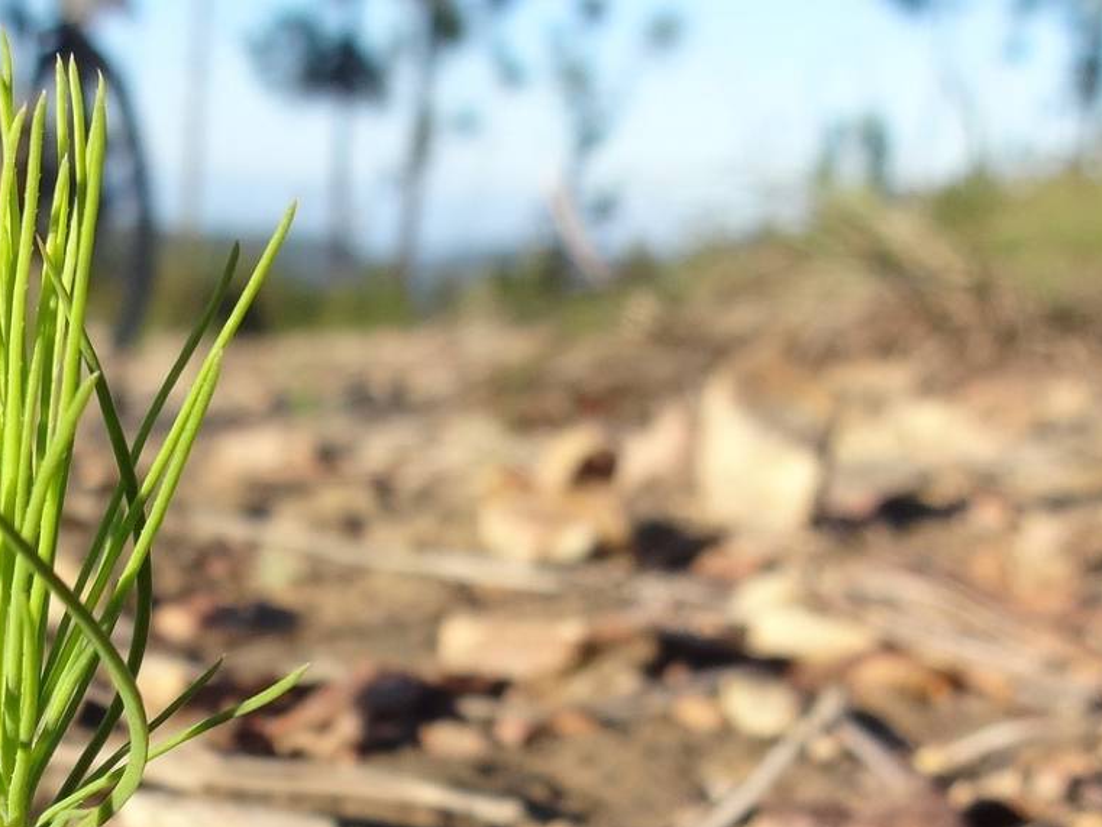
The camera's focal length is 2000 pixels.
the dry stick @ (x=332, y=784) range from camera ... 161 mm
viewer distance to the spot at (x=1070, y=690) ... 185 mm
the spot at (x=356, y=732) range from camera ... 173 mm
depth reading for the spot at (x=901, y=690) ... 191 mm
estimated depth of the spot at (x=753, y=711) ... 181 mm
